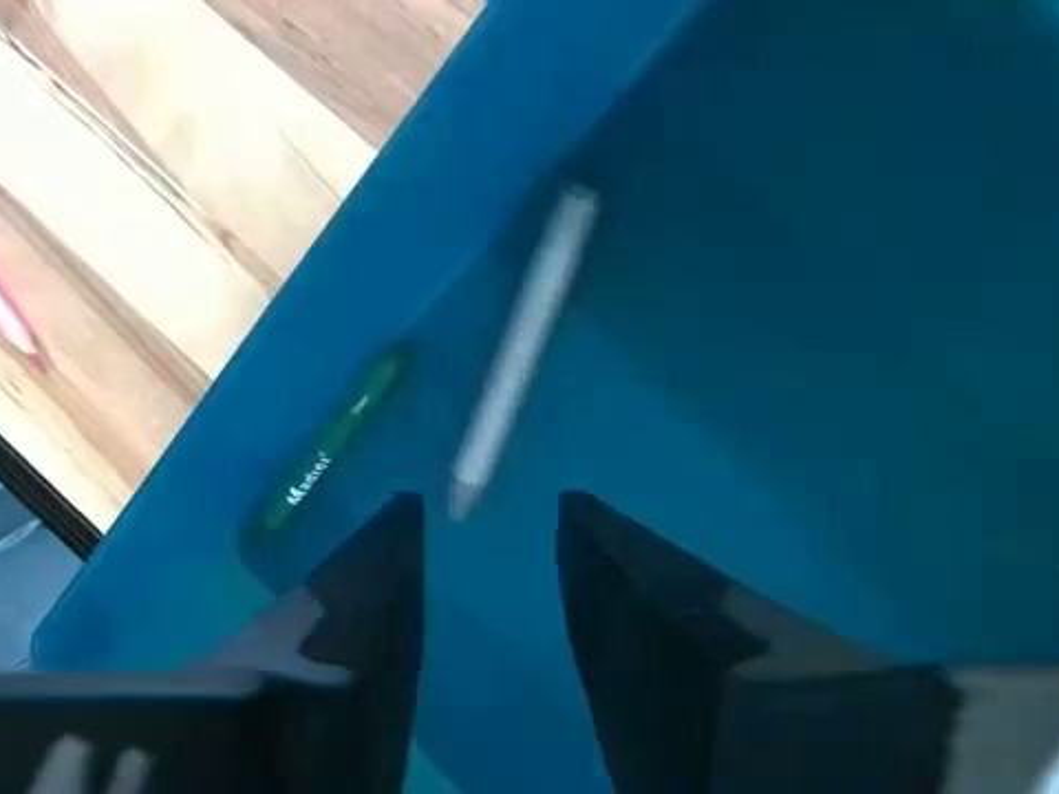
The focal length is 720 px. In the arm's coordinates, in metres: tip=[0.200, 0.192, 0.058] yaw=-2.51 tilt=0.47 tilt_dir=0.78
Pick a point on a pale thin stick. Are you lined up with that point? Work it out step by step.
Pale thin stick: at (521, 349)
Where the gripper would land: (609, 374)
Gap right in the image ≈ -0.019 m
Gap up in the image ≈ 0.004 m
Image right, in the arm's axes = (cos(yaw), sin(yaw)) = (cos(-2.51), sin(-2.51)) = (-0.807, -0.590)
Image up, in the arm's axes = (-sin(yaw), cos(yaw)) = (0.590, -0.807)
Move = gap right × image right + gap up × image up = -0.019 × (-0.807, -0.590) + 0.004 × (0.590, -0.807) = (0.018, 0.008) m
Goal = tip + move = (0.200, 0.192) + (0.018, 0.008) = (0.218, 0.200) m
Length of the move = √(0.018² + 0.008²) = 0.01970 m
Lined up (within 0.02 m)? 0.01970 < 0.02, so yes
